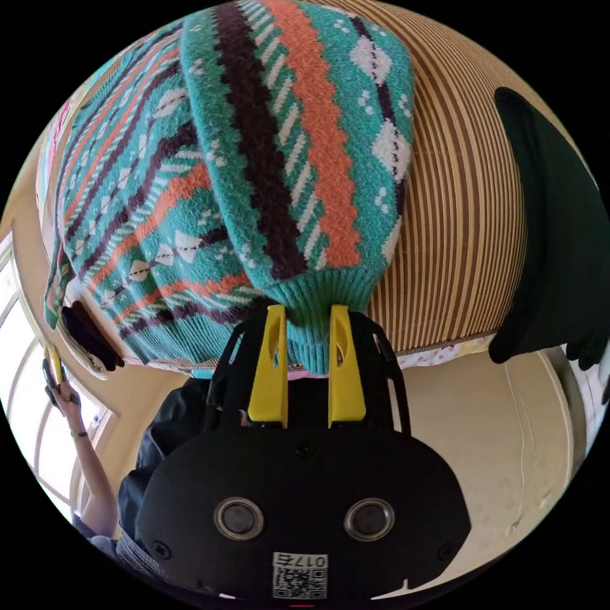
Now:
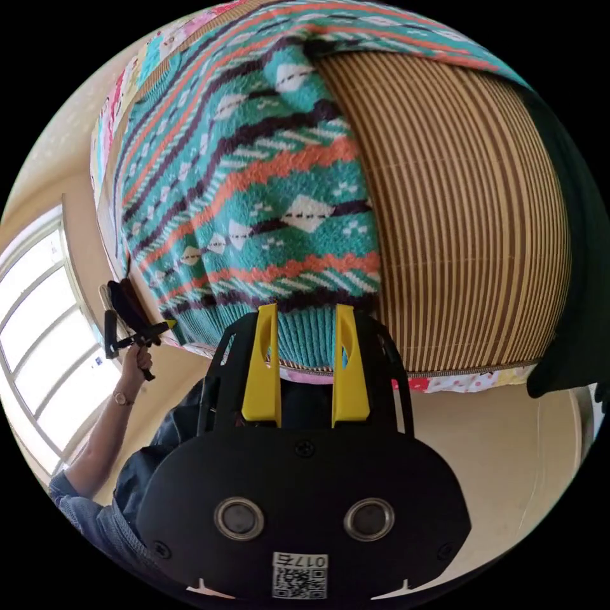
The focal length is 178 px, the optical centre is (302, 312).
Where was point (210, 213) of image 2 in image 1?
[153, 223]
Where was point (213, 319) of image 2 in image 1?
[173, 334]
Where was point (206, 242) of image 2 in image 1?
[153, 254]
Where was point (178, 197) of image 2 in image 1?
[119, 208]
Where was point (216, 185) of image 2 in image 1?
[157, 192]
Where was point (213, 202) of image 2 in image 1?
[155, 211]
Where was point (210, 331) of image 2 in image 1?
[172, 346]
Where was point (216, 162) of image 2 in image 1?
[157, 167]
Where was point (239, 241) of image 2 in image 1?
[189, 254]
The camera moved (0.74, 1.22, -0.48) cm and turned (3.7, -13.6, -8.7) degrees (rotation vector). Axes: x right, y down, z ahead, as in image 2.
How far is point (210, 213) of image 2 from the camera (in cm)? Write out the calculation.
In image 1: (153, 223)
Lens distortion: too large to triangulate
Estimated depth ≈ 15.7 cm
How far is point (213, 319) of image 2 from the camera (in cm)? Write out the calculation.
In image 1: (173, 334)
Lens distortion: too large to triangulate
Estimated depth ≈ 24.9 cm
